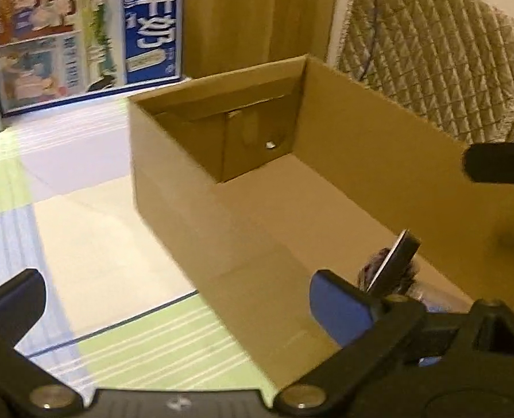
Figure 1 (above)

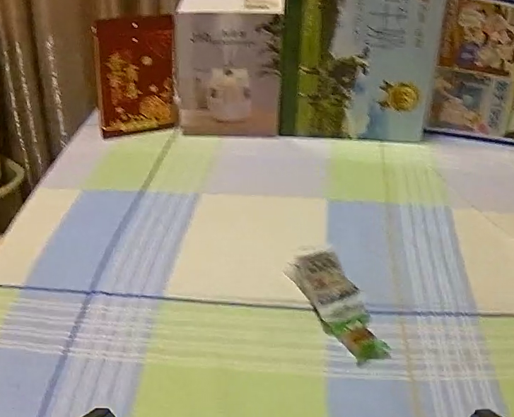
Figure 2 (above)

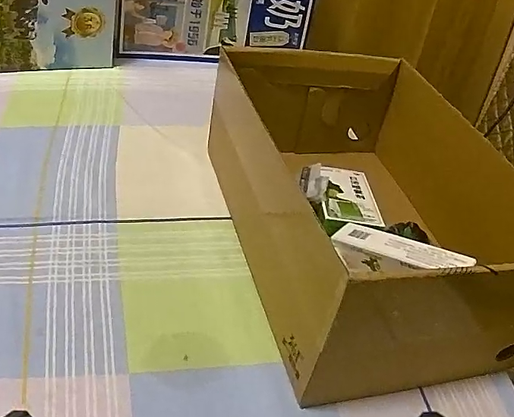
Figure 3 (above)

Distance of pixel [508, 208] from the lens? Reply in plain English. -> The range from the camera to pixel [508, 208] is 18.4 in.
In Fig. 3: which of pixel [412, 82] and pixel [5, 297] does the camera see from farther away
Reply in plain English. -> Comparing pixel [412, 82] with pixel [5, 297], the object at greater depth is pixel [412, 82].
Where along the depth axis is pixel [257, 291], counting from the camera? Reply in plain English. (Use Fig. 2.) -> The distance from the camera to pixel [257, 291] is 19.2 in.
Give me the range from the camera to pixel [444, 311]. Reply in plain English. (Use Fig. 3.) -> Pixel [444, 311] sits 14.1 in from the camera.
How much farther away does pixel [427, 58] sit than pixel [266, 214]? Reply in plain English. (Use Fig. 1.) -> Relative to pixel [266, 214], pixel [427, 58] is further back by 11.7 in.
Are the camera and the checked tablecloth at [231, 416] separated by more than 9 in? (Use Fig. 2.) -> Yes
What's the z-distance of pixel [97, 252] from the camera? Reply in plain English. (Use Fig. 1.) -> From where the picture was taken, pixel [97, 252] is about 14.8 in away.
